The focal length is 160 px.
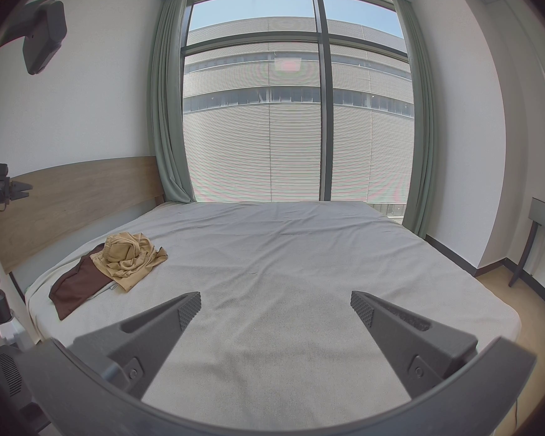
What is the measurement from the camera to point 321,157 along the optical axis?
1441 millimetres

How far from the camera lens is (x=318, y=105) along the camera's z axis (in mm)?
1307

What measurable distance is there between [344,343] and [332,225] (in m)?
0.694

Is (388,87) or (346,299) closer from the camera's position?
(346,299)

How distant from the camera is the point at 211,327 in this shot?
33.9 centimetres

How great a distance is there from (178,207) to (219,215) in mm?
503

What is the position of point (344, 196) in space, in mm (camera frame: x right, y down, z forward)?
(683, -204, 1459)

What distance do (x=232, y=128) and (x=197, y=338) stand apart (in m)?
1.554

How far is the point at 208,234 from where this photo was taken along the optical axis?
2.718ft

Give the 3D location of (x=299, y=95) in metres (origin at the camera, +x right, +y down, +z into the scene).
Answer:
(0.254, -1.151, 1.277)

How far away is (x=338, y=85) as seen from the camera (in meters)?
1.142

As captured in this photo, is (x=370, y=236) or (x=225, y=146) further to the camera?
(x=225, y=146)

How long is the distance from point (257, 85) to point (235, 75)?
243mm

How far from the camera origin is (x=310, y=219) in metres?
1.007

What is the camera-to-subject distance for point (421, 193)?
1.221m

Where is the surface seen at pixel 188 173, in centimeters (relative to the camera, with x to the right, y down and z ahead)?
(-79.9, -41.2, 140.7)

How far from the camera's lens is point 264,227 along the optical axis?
0.893m

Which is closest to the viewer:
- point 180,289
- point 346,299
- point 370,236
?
point 346,299

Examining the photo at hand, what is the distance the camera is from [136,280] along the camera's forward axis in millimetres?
454

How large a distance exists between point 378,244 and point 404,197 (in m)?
1.199

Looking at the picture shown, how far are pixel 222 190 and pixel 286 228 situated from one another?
3.084ft

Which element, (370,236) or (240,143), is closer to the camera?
(370,236)

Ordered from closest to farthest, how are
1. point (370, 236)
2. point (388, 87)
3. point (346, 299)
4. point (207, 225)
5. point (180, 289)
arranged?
1. point (346, 299)
2. point (180, 289)
3. point (370, 236)
4. point (207, 225)
5. point (388, 87)
